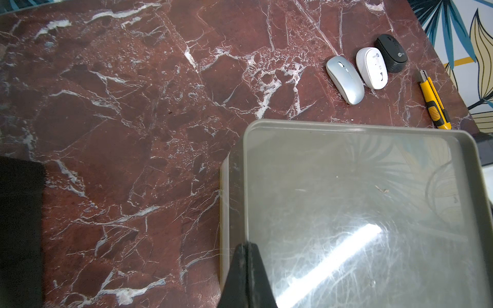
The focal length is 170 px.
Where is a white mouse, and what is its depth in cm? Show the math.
Location: (371, 68)
Endpoints: (364, 47), (380, 88)
Size in pixels = √((380 - 364)² + (88 - 47)²) = 44 px
Real size ≈ 9.7 cm
Distance from the camera = focal length × real size / size in pixels = 170 × 9.7 / 44 = 37.5 cm
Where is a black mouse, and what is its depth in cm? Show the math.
Location: (391, 53)
Endpoints: (382, 34), (401, 71)
Size in pixels = √((401 - 382)² + (71 - 34)²) = 42 px
Real size ≈ 9.9 cm
Distance from the camera = focal length × real size / size in pixels = 170 × 9.9 / 42 = 40.1 cm
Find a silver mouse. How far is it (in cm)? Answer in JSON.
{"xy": [345, 79], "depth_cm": 37.5}
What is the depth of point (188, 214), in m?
0.289
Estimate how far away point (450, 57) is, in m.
0.516
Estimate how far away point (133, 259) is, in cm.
26.3
